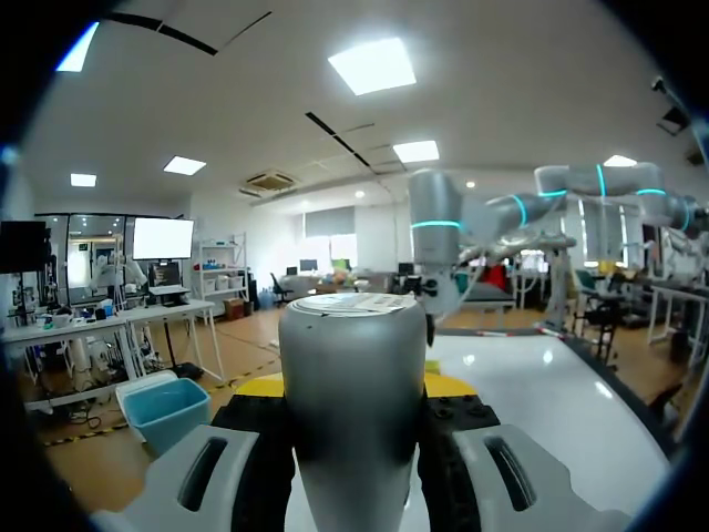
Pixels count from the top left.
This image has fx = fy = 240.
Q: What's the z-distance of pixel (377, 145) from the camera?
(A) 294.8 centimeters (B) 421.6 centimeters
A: (A)
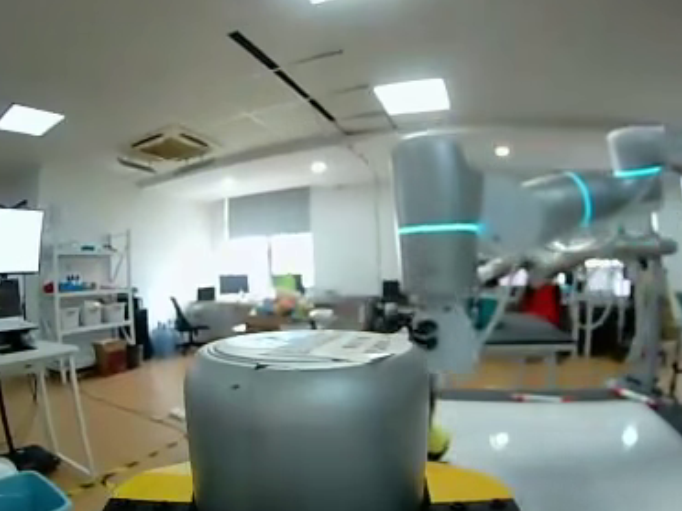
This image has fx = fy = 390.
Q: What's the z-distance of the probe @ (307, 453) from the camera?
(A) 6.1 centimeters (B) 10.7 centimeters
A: (A)
